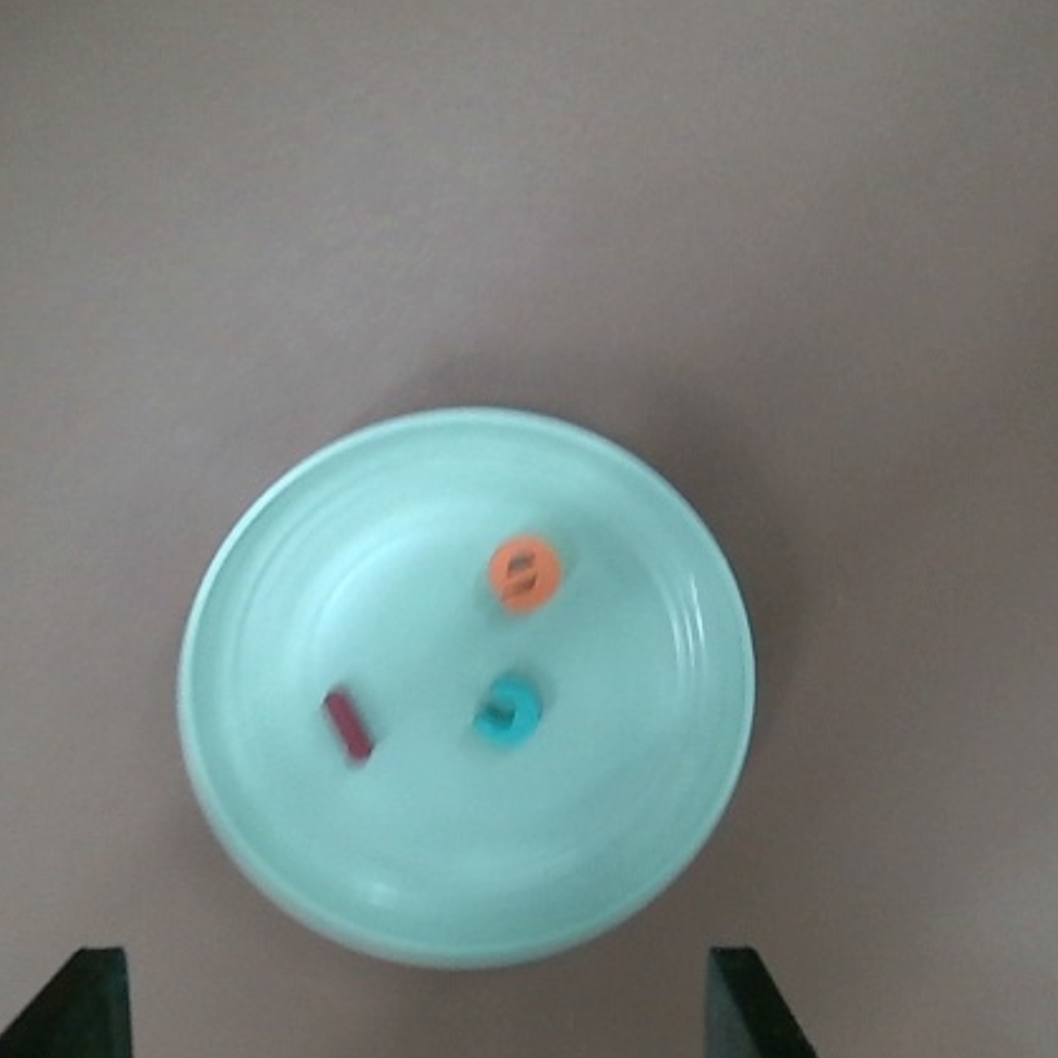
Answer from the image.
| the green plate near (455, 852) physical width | 8 inches |
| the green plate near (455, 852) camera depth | 14 inches |
